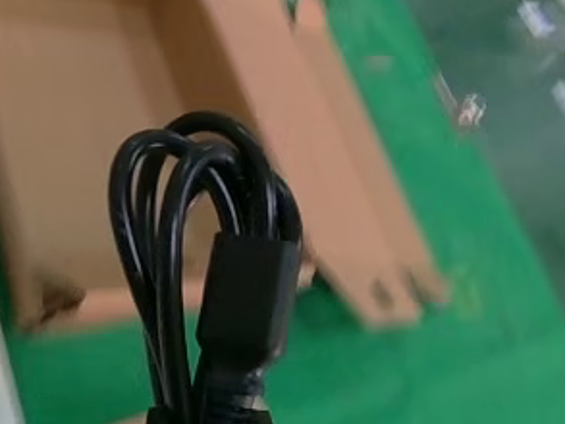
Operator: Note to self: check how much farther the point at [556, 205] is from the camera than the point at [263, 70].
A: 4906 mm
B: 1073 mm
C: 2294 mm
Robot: C
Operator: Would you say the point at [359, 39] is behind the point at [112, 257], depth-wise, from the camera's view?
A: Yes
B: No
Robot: A
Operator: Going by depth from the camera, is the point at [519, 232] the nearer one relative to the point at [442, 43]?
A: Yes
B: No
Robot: A
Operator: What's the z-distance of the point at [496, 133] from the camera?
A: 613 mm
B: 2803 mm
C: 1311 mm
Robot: B
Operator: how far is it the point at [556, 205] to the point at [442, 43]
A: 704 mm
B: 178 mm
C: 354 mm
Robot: A
